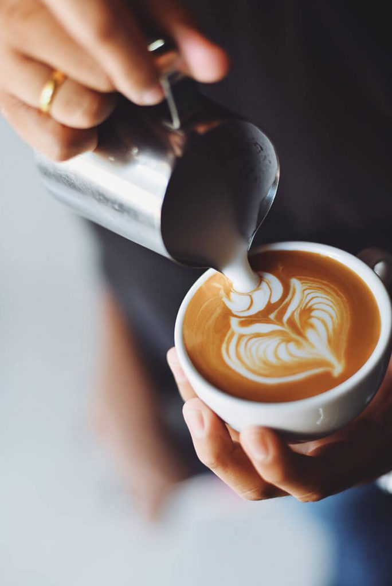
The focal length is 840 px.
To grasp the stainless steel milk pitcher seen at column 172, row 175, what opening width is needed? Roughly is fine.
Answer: 0.10 metres
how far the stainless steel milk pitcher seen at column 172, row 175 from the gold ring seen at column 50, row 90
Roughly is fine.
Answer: 0.07 metres
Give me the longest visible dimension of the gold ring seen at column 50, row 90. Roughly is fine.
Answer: 0.02 metres
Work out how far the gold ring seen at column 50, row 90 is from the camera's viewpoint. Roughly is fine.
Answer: 0.37 metres
